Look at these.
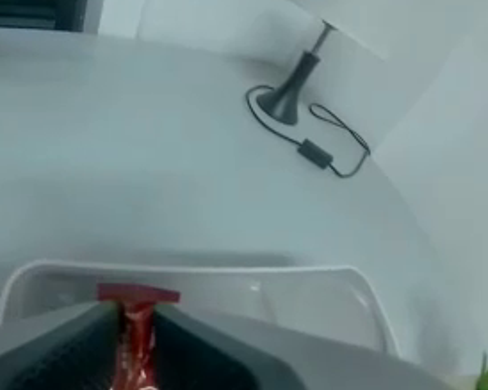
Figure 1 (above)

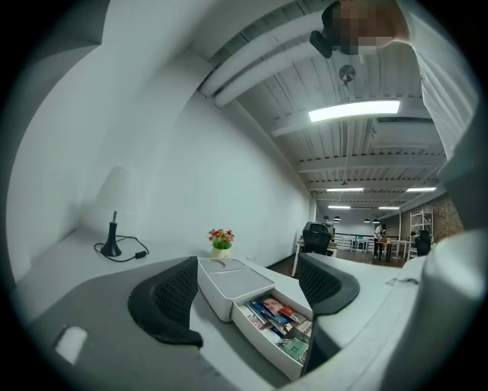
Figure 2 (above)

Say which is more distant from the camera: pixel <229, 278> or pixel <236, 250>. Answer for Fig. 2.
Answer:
It's pixel <236, 250>.
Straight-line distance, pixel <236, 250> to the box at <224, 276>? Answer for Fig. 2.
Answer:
About 127.9 centimeters apart.
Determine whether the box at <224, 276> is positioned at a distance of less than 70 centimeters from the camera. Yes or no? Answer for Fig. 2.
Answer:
Yes.
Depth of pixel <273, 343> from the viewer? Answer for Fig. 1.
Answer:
It's roughly 8.0 centimeters from the lens.
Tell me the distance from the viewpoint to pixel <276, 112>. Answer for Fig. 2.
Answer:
It's about 178.7 centimeters away.
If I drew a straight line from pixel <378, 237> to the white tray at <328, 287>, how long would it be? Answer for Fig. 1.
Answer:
Roughly 30.2 centimeters in a straight line.
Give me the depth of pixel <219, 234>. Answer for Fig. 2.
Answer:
Estimated at 68.2 centimeters.
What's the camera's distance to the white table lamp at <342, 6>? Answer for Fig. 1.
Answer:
Depth: 36.0 centimeters.
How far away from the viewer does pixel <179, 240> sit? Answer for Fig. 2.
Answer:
Maybe 97.1 centimeters.
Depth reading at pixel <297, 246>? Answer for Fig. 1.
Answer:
About 34.2 centimeters from the camera.
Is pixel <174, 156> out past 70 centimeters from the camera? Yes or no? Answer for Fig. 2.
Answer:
Yes.
